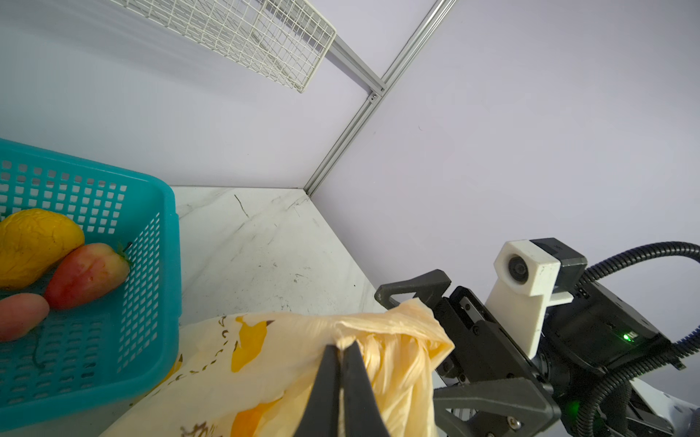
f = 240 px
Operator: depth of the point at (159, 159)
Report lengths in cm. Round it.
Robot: 46 cm, roughly.
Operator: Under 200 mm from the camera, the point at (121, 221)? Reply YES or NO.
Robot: NO
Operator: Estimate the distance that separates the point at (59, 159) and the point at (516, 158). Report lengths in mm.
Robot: 811 mm or so.
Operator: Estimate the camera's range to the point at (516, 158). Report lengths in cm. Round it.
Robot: Roughly 59 cm from the viewpoint.
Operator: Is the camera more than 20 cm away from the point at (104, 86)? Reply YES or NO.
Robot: YES
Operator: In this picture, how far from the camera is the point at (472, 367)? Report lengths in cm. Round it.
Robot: Approximately 19 cm.
